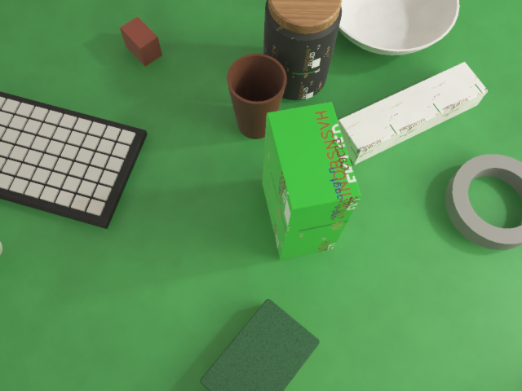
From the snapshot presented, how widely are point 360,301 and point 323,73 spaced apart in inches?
10.86

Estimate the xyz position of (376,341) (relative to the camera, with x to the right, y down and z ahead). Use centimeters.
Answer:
(12.4, 15.8, 55.5)

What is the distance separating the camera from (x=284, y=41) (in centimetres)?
56.2

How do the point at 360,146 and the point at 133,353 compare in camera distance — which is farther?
the point at 360,146

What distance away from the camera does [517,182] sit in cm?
61.6

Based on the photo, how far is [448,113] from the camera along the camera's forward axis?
641mm

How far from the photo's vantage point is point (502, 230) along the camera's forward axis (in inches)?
22.88

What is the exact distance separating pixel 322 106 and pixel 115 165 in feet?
0.88

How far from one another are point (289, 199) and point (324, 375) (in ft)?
0.71

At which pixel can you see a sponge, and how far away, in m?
(263,353), 0.522 m

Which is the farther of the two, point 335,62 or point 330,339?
point 335,62

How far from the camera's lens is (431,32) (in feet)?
2.26

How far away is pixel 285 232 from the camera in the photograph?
0.50m

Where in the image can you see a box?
(410, 112)

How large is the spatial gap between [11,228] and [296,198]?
13.96 inches

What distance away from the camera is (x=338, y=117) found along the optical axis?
0.66 meters

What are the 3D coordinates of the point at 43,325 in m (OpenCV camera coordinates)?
(-0.233, 0.140, 0.553)

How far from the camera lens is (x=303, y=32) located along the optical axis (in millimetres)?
547

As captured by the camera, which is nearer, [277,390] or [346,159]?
[346,159]
